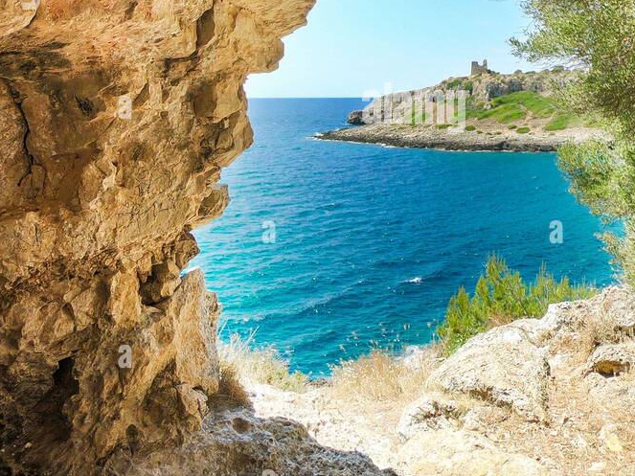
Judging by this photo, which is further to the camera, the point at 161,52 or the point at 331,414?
the point at 331,414

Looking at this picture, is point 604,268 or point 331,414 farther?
point 604,268

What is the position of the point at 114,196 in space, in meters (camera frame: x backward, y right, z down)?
(-6.48, -1.93, -0.44)

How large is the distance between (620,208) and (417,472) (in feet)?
26.7

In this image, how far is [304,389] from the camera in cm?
1282

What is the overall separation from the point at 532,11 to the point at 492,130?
5552 centimetres

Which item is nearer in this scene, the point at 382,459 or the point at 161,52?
the point at 161,52

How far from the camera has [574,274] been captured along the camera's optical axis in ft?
95.1

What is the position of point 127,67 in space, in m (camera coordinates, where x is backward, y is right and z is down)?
(-5.93, -1.71, -1.59)

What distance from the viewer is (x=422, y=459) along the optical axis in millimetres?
7913

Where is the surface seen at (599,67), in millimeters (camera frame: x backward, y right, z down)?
(-9722, 4735, -2849)

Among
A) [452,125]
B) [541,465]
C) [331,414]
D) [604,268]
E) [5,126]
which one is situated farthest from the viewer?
[452,125]

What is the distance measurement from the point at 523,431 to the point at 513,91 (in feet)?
196

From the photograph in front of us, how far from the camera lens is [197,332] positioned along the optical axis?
348 inches

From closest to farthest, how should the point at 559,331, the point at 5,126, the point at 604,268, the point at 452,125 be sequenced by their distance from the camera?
the point at 5,126, the point at 559,331, the point at 604,268, the point at 452,125

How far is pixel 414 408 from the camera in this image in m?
9.25

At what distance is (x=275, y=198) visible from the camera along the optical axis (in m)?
58.7

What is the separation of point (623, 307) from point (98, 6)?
10808 mm

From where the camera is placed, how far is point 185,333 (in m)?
8.48

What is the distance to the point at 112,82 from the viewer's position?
587 cm

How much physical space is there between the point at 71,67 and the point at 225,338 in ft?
74.7

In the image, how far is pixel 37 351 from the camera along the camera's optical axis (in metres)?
6.41

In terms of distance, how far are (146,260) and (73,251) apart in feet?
4.17
